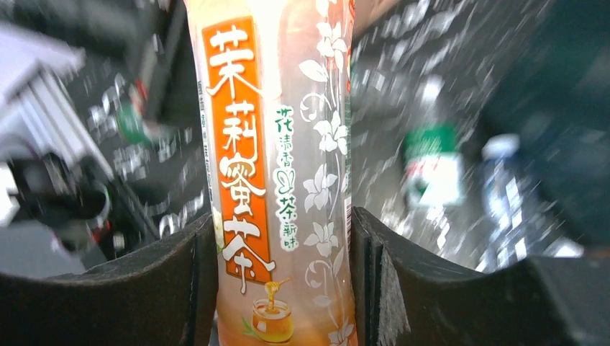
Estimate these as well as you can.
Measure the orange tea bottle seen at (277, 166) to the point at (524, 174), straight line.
403 mm

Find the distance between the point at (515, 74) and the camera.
404 mm

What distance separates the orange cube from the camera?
Not in frame

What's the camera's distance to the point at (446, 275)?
66 mm

